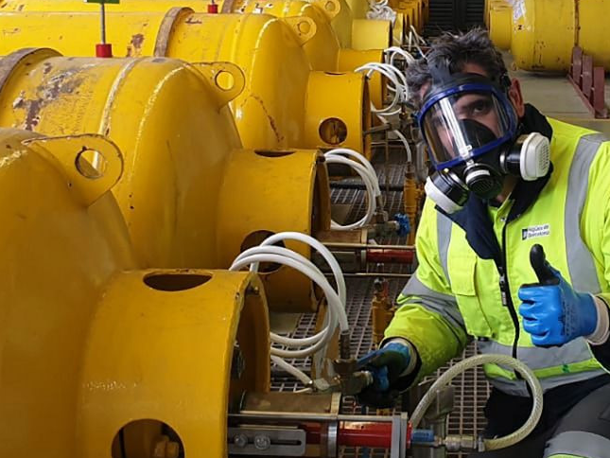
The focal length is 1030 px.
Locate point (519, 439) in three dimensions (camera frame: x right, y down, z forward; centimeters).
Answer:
(39, 38, 185)

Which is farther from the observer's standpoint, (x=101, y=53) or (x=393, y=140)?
(x=393, y=140)

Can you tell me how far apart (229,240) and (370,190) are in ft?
1.92

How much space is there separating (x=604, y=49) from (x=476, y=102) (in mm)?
9109

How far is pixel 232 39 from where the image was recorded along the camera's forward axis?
3.92m

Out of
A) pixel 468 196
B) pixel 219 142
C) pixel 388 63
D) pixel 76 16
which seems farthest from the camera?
pixel 388 63

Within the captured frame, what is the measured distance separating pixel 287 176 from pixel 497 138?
1.08m

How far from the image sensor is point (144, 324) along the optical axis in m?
1.79

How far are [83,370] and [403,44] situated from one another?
709cm

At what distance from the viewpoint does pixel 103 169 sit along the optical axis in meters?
1.89

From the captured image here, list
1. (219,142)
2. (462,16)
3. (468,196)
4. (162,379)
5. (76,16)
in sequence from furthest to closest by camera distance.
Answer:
(462,16), (76,16), (219,142), (468,196), (162,379)

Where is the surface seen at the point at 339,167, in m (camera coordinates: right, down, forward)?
(0.19, -0.32, 5.49)

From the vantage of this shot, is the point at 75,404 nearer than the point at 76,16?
Yes

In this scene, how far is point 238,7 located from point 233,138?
2749mm

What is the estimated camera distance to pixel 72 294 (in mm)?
1770

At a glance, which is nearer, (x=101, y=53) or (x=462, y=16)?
(x=101, y=53)

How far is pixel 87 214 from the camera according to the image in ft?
6.23

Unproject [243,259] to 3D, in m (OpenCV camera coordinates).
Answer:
(-0.13, 0.07, 2.36)

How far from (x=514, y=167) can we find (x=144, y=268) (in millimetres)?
939

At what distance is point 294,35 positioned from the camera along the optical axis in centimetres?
426

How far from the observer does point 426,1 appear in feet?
47.2

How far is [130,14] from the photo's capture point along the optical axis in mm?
4093

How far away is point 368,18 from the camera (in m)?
8.06
